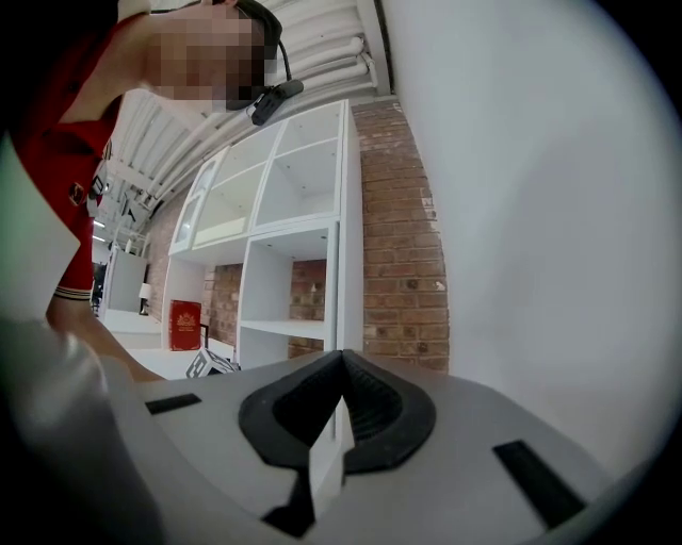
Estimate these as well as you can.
Which would the camera see as farther away: pixel (x=231, y=276) or pixel (x=198, y=228)? -> pixel (x=231, y=276)
Which is at a greater distance from the camera, pixel (x=257, y=210) or pixel (x=400, y=312)? -> pixel (x=400, y=312)
Range to pixel (x=378, y=246)? Measure in centimetres. -> 65.6 cm
